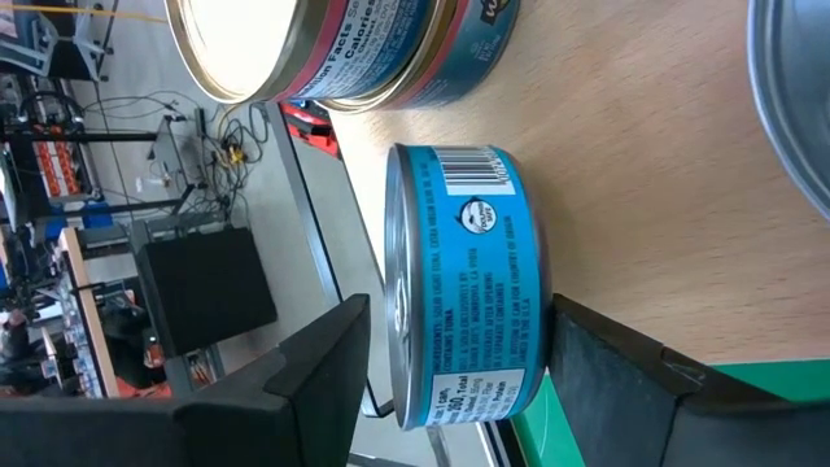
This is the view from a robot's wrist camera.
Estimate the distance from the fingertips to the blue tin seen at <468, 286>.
Looks like 18 millimetres.
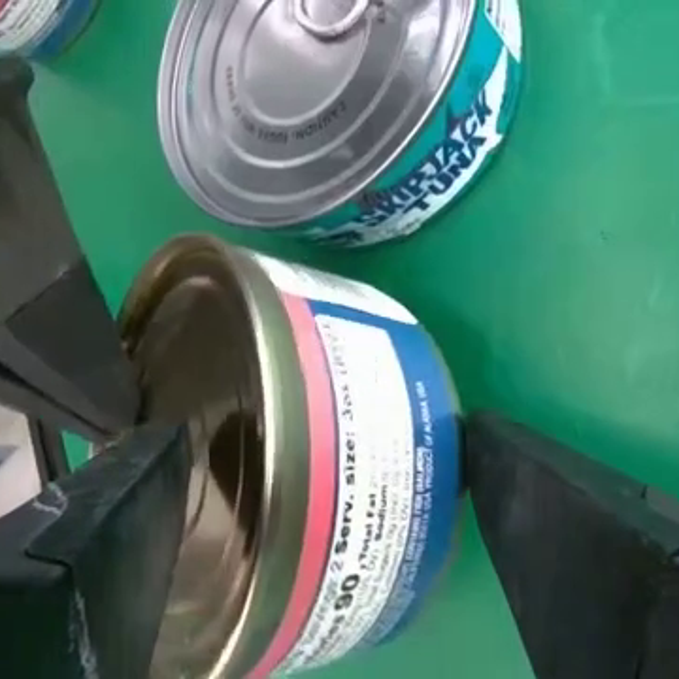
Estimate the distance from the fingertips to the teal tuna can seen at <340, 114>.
Looks like 65 millimetres.
